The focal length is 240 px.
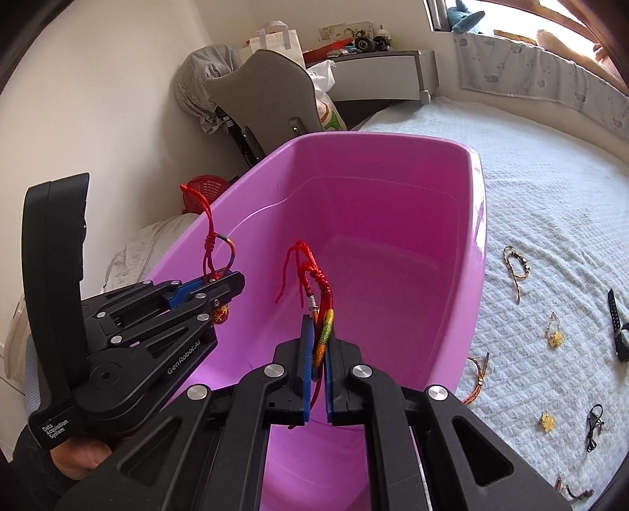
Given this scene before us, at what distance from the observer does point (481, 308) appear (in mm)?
274

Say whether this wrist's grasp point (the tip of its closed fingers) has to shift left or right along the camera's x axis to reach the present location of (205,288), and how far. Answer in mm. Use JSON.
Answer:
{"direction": "left", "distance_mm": 78}

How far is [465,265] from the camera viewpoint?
0.399ft

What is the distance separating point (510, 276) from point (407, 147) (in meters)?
0.250

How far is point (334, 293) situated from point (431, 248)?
159mm

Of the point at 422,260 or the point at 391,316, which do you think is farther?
the point at 422,260

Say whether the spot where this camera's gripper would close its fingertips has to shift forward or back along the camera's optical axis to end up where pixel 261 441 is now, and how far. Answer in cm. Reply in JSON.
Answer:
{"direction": "back", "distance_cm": 7.6}

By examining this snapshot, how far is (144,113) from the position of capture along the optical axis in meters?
0.740

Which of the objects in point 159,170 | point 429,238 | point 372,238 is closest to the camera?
point 429,238

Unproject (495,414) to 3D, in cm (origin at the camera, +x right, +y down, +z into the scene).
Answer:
(21.1, 17.1, 18.4)

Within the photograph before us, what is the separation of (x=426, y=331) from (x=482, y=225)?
182mm

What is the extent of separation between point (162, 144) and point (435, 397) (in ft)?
4.274

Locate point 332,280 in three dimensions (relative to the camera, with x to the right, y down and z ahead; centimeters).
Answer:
(2.5, 1.8, 37.0)

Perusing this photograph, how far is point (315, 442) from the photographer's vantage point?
9.09 inches

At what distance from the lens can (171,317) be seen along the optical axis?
4.66 inches

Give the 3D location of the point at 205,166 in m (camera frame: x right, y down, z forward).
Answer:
(-0.590, -0.543, 1.117)

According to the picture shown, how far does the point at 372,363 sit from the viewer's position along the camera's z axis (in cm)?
27.6

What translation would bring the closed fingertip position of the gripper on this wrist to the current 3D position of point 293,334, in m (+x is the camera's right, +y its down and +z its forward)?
(-0.032, 0.056, 0.200)

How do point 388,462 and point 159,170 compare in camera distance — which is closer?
point 388,462

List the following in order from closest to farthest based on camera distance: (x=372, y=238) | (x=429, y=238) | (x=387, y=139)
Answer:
(x=387, y=139) → (x=429, y=238) → (x=372, y=238)

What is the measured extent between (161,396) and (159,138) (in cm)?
124.2

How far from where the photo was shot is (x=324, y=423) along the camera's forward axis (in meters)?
0.243

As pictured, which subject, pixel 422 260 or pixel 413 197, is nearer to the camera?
pixel 413 197

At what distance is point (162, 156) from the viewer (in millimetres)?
913

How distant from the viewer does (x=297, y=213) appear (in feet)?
1.136

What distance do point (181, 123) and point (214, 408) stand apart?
1.307 m

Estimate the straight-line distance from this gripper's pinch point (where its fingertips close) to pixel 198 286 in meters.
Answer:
0.096
